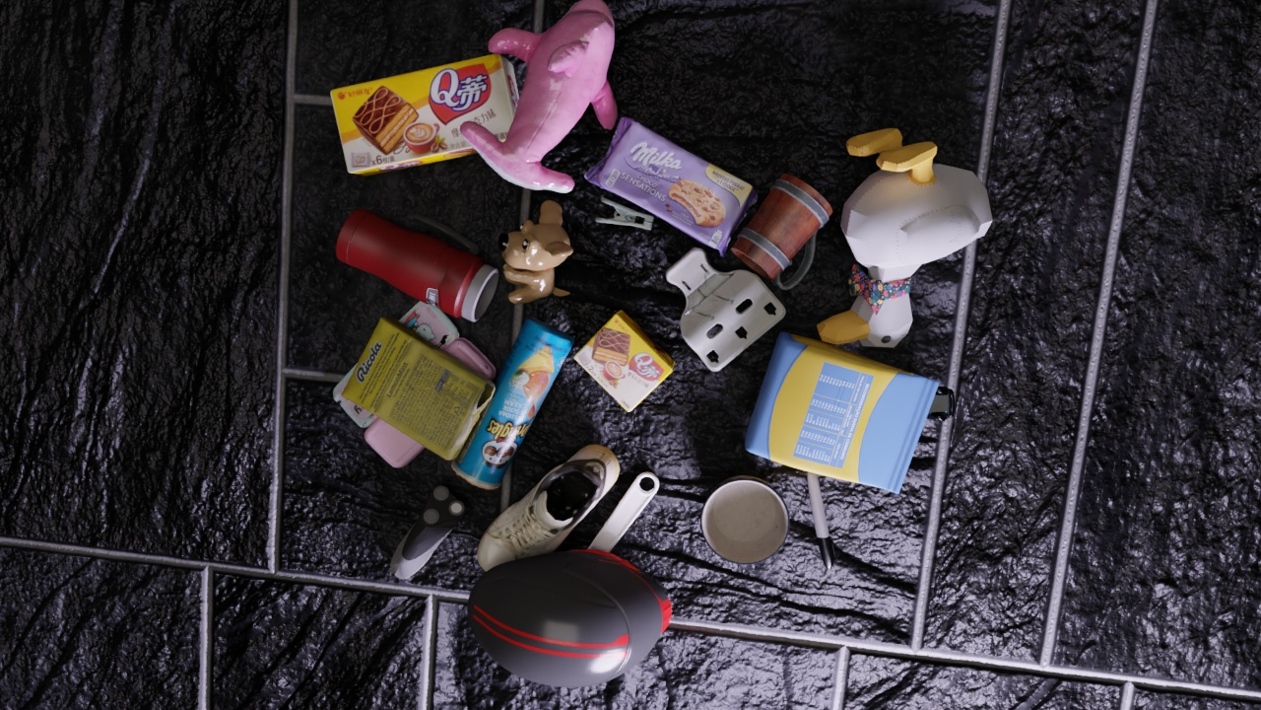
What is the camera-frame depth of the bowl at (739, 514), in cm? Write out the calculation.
Edges: (701, 521), (789, 520)
Physical span across the view ≈ 11.7 cm
Span in pixels = √((789 - 701)² + (521 - 520)²) = 88 px
Focal length ≈ 900 px
Distance from the camera = focal length × physical span / span in pixels = 900 × 11.7 / 88 = 119.7 cm
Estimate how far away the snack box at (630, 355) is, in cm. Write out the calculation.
Edges: (596, 333), (653, 390)
Physical span across the view ≈ 10.7 cm
Span in pixels = √((653 - 596)² + (390 - 333)²) = 81 px
Distance from the camera = focal length × physical span / span in pixels = 900 × 10.7 / 81 = 118.9 cm
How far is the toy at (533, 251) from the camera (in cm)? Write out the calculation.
Edges: (544, 201), (544, 297)
Physical span across the view ≈ 12.4 cm
Span in pixels = 297 - 201 = 96 px
Distance from the camera = focal length × physical span / span in pixels = 900 × 12.4 / 96 = 116.2 cm
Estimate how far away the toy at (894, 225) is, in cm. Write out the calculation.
Edges: (898, 129), (864, 345)
Physical span across the view ≈ 26.6 cm
Span in pixels = √((898 - 864)² + (345 - 129)²) = 219 px
Distance from the camera = focal length × physical span / span in pixels = 900 × 26.6 / 219 = 109.3 cm
